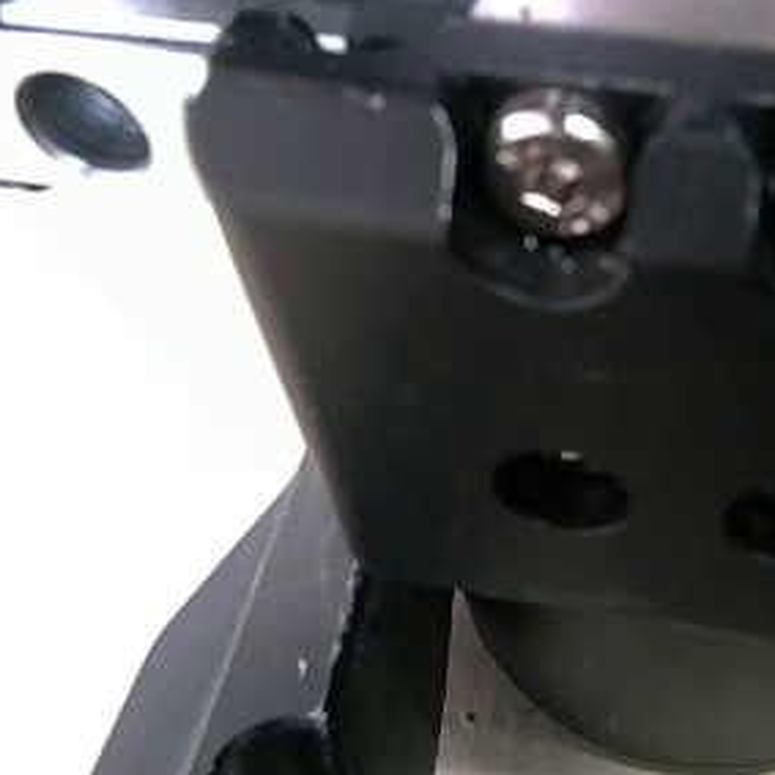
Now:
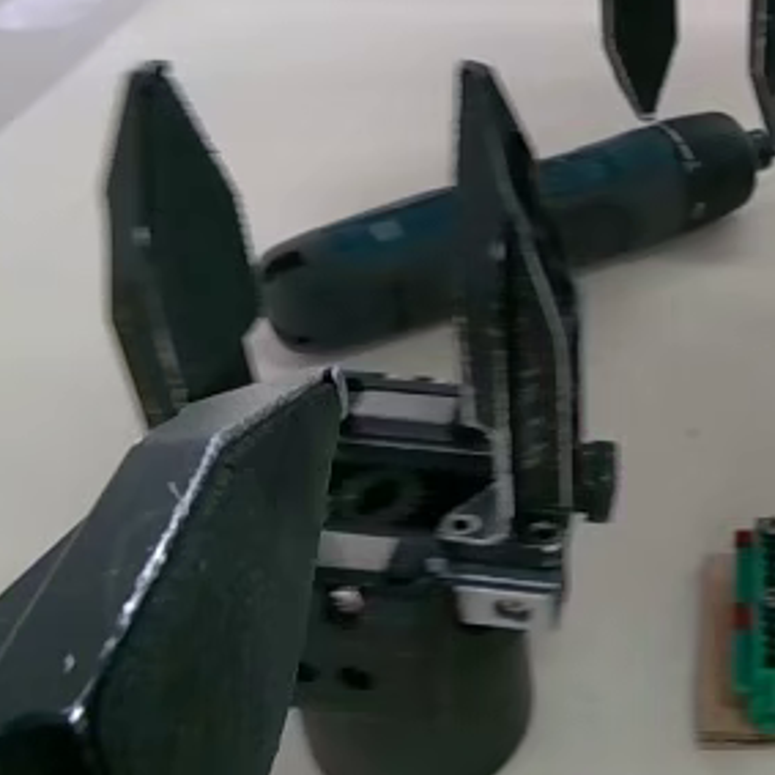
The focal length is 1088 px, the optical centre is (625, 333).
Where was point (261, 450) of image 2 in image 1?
on the gripper
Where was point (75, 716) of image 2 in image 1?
on the gripper
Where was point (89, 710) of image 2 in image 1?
on the gripper
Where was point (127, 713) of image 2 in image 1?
on the gripper
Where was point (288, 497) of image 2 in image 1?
on the gripper
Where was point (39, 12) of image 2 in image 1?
out of view
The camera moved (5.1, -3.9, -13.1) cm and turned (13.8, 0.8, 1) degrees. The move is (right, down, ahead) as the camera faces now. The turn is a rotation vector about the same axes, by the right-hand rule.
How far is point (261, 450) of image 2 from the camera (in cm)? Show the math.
In image 1: it moves with the camera, so can't triangulate
Depth by eye: about 8.1 cm
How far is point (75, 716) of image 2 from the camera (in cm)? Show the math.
In image 1: it moves with the camera, so can't triangulate
Depth by eye: about 5.8 cm
